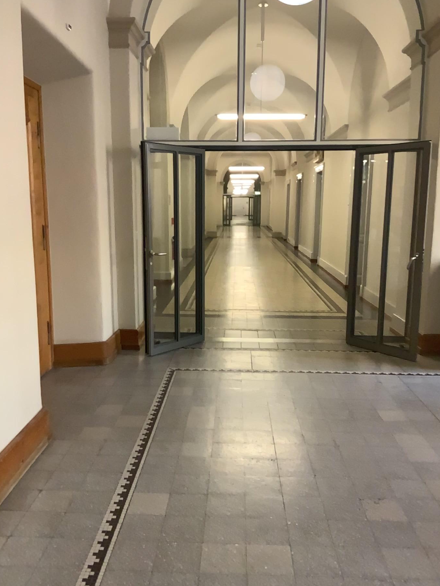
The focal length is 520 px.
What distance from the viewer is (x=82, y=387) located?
430 cm

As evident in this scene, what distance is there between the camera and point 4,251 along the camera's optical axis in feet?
9.11

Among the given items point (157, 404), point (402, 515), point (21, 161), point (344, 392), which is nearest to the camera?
point (402, 515)

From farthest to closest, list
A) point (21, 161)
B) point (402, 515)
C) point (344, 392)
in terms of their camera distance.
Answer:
point (344, 392), point (21, 161), point (402, 515)

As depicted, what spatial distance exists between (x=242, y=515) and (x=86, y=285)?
289cm

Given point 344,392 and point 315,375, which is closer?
point 344,392

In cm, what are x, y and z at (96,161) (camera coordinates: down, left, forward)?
(-122, 114, 477)

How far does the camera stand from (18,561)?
2226mm

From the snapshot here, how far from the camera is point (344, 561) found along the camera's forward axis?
7.41 feet

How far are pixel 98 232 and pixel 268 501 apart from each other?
120 inches

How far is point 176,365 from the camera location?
4842 mm

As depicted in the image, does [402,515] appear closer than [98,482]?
Yes

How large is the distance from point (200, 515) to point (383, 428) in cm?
159

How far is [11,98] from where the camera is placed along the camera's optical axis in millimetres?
2700

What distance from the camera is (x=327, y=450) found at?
3.26m

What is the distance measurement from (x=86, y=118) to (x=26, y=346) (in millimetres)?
2455

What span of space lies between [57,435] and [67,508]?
878 millimetres

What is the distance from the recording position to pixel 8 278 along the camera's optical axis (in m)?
2.81

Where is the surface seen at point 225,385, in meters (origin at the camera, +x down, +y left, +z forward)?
(0.78, -0.04, 4.37)

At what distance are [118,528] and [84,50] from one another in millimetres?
3699

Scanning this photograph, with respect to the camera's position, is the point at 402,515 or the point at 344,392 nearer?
the point at 402,515

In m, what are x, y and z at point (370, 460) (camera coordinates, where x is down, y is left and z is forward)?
(1.01, -0.91, 3.14)

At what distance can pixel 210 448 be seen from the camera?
3.28m
